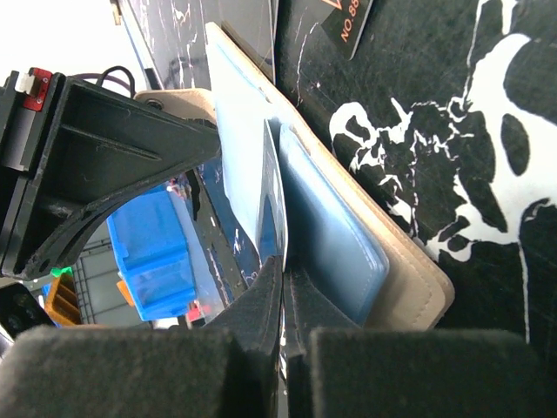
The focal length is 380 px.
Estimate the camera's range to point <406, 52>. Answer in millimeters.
It's about 78 mm away.

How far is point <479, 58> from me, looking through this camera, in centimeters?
Close to 6.3 cm.

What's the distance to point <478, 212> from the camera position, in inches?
Maybe 2.8 in.

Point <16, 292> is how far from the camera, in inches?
It's about 8.6 in away.

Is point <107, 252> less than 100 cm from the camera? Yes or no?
no

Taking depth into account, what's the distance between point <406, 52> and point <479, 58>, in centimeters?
My estimate is 1.8 cm.

